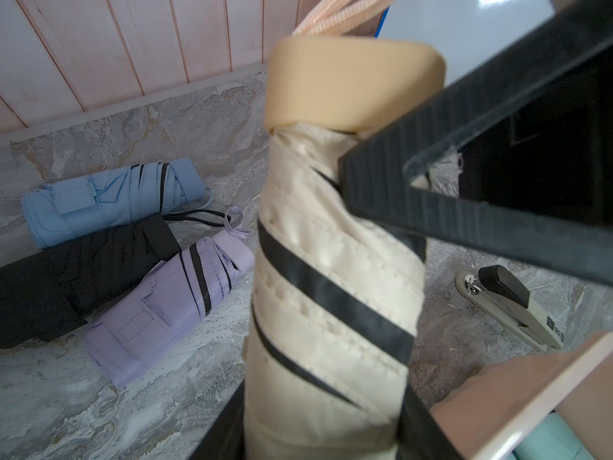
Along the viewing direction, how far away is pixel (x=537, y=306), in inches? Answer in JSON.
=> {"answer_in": 12.5}
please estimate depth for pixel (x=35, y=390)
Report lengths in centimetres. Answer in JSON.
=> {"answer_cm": 23.1}
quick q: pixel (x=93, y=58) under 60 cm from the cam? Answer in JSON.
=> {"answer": true}
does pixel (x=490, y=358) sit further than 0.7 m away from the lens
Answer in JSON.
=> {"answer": false}
